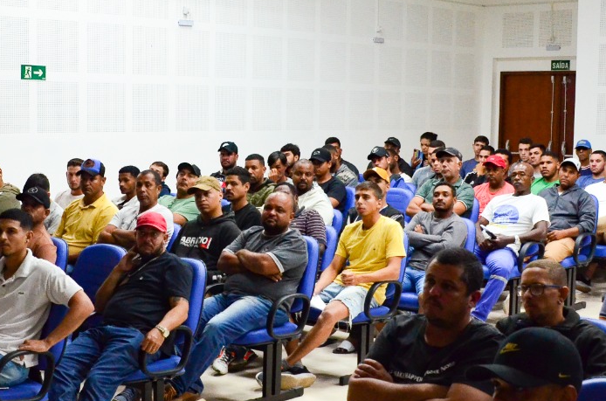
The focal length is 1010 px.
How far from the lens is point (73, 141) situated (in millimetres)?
10241

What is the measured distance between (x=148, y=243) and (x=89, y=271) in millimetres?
623

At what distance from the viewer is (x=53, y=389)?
4.89 meters

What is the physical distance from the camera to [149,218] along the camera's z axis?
5.30 m

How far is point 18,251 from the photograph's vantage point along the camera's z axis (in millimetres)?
4854

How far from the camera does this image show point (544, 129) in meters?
15.6

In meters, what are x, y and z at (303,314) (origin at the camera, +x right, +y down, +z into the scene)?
(0.00, 0.70, 6.18)

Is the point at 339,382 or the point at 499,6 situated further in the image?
the point at 499,6

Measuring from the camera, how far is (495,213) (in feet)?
27.2

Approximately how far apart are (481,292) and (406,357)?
313mm

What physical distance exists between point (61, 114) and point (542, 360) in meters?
8.67

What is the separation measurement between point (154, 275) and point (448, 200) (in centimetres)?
263

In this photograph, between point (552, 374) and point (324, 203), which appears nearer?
point (552, 374)

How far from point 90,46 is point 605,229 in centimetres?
534

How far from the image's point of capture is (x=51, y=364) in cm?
475

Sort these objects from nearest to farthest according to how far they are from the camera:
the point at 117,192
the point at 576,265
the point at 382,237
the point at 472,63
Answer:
the point at 382,237
the point at 576,265
the point at 117,192
the point at 472,63

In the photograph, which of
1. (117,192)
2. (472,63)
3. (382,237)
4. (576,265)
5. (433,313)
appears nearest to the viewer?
(433,313)

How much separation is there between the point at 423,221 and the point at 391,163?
143 inches

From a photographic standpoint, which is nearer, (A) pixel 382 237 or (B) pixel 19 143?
(A) pixel 382 237

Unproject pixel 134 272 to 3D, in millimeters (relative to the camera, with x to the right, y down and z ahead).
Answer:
(-912, 386, 5405)

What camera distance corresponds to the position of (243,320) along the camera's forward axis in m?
5.81

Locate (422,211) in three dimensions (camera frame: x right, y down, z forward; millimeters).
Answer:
(899, 89, 7834)

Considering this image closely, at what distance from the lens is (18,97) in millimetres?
9746
